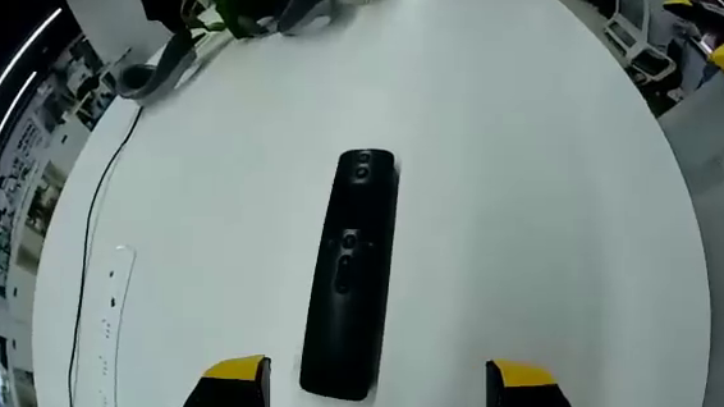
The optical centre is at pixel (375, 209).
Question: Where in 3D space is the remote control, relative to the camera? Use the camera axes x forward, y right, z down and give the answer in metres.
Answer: 0.146, -0.016, 0.028

